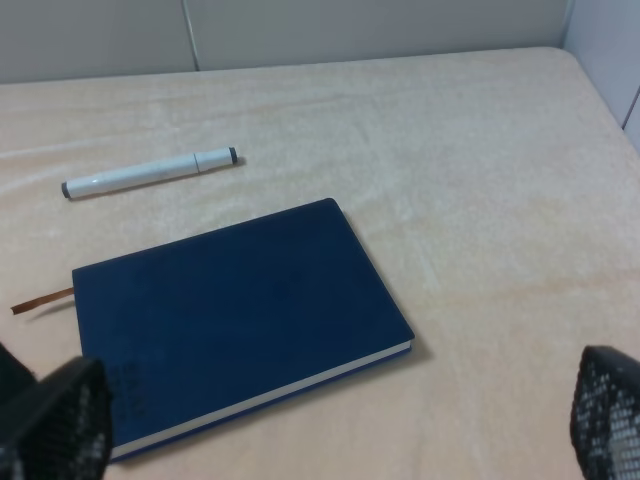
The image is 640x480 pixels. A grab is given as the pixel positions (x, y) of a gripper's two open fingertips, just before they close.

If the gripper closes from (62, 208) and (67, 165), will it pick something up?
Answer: No

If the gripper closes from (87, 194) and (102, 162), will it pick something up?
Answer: No

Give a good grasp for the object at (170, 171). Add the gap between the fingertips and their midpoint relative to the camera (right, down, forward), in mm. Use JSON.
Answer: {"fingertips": [[143, 157], [151, 200]], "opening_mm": 57, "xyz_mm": [-152, -54, 532]}

